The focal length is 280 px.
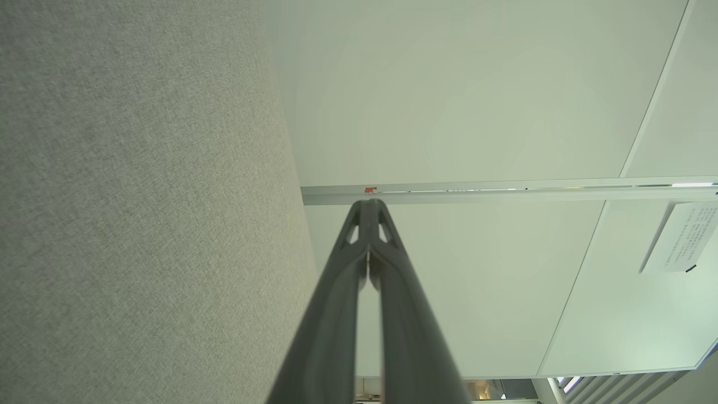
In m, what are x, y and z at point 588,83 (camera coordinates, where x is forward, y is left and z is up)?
(0.672, -0.586, 0.281)

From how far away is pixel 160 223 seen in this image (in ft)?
0.612

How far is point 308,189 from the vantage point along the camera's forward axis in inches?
34.18

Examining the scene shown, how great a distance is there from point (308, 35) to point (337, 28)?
7.2 centimetres

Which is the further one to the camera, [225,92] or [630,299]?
[630,299]

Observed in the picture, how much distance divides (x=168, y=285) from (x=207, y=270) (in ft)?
0.137

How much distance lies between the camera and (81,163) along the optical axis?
0.138m

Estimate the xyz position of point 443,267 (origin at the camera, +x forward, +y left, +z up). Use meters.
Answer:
(1.001, -0.313, -0.273)

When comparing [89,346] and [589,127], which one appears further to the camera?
[589,127]

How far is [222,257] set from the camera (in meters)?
0.253

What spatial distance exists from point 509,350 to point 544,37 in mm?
1199

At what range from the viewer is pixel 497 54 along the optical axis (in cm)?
65.3

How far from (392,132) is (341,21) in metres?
0.297

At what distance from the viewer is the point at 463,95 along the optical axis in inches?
27.66

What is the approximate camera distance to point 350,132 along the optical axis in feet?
2.518

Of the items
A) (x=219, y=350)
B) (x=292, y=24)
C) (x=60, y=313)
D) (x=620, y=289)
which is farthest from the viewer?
(x=620, y=289)

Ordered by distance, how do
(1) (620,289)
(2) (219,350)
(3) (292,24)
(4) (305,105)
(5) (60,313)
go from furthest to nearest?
(1) (620,289), (4) (305,105), (3) (292,24), (2) (219,350), (5) (60,313)

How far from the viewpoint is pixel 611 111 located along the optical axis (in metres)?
0.704

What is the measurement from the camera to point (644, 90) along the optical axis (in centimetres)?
67.0

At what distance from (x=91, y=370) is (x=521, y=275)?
45.78 inches

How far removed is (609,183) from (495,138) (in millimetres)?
404

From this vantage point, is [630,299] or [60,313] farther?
[630,299]

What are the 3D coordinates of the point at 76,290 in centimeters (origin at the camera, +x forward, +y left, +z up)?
(13.6, 14.9, -5.2)
